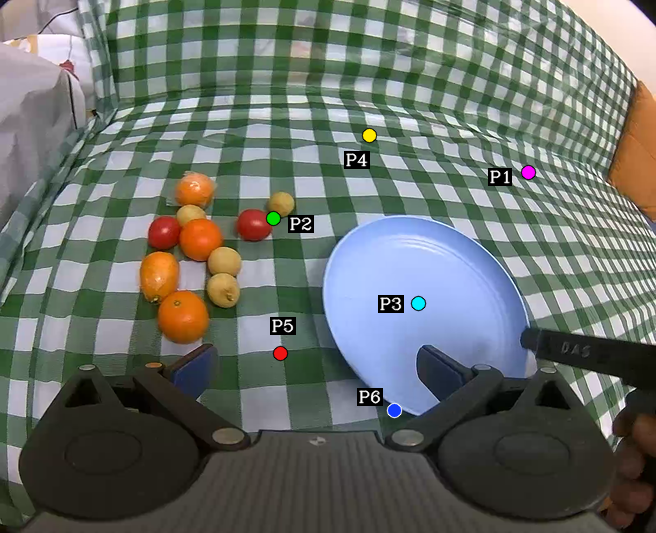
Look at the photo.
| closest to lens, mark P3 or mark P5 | Mark P5. |
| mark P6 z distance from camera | 20.2 centimeters. |
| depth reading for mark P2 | 30.8 centimeters. |
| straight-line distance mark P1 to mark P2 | 52.3 centimeters. |
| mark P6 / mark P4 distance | 38.2 centimeters. |
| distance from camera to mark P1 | 48.5 centimeters. |
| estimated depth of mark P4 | 42.6 centimeters. |
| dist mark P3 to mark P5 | 12.9 centimeters. |
